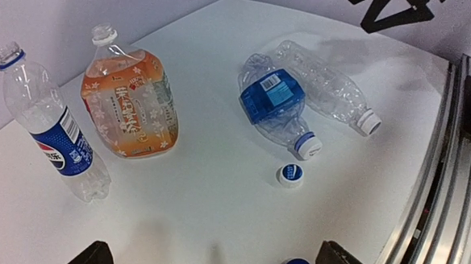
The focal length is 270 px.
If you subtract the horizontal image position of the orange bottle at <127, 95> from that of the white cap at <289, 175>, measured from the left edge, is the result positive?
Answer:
yes
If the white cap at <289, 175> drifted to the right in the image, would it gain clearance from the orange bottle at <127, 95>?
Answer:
yes
